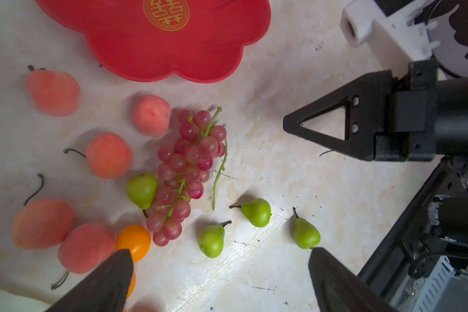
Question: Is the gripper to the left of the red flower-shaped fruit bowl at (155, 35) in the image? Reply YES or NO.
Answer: NO

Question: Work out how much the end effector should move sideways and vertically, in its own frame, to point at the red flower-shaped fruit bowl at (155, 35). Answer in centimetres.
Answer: To center the red flower-shaped fruit bowl at (155, 35) on the tool axis, the gripper moves 7.9 centimetres to the left and 10.5 centimetres up.

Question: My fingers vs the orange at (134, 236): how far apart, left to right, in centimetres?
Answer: Roughly 8.1 centimetres to the left for the orange at (134, 236).

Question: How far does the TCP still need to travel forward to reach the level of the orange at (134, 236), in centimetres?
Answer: 7.0 centimetres along the approach axis.

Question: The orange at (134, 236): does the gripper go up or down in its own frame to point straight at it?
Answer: In the gripper frame, pointing straight at the orange at (134, 236) requires the gripper to move down.

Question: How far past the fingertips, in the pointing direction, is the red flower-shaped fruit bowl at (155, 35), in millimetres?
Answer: Close to 219 millimetres.

